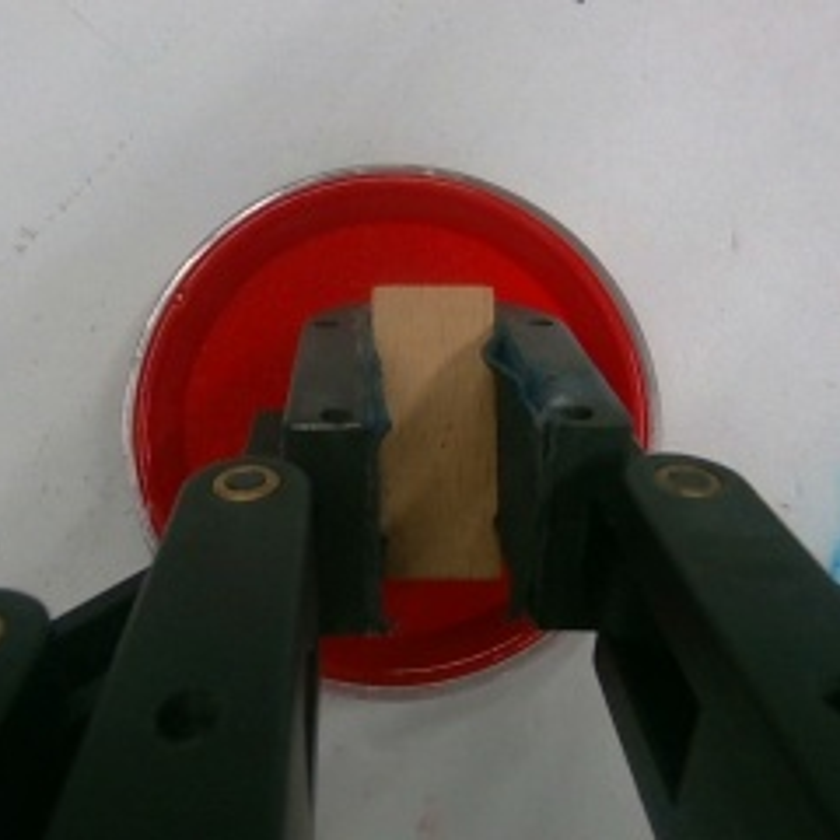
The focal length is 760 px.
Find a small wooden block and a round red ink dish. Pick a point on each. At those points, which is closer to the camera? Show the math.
Small wooden block: at (432, 320), depth ≈ 8.9 cm
Round red ink dish: at (358, 229), depth ≈ 11.7 cm
Depths: 8.9 < 11.7
Closer: small wooden block
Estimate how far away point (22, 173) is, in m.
0.13
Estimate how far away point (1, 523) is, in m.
0.12
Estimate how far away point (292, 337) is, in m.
0.12
